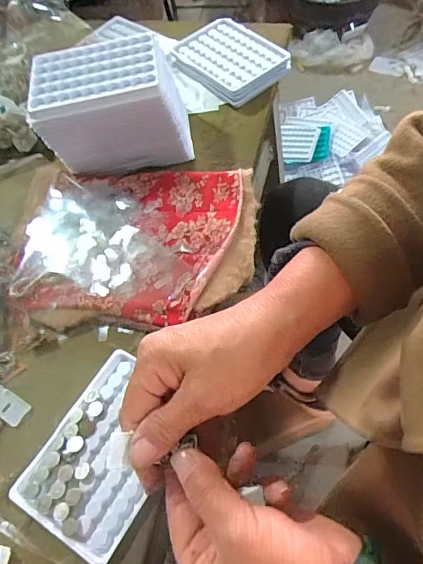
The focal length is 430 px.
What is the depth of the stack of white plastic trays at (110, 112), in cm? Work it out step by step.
Edge pixels: (26, 115), (188, 115)
Actual size ≈ 16.7 cm
Size in the image = 188 − 26 = 162 px
Distance from the camera = focal length × actual size / size in the image = 430 × 16.7 / 162 = 44.3 cm
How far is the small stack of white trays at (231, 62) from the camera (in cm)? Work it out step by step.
Edge pixels: (194, 32), (270, 87)
Actual size ≈ 11.5 cm
Size in the image = √((270 − 194)² + (87 − 32)²) = 94 px
Distance from the camera = focal length × actual size / size in the image = 430 × 11.5 / 94 = 52.6 cm
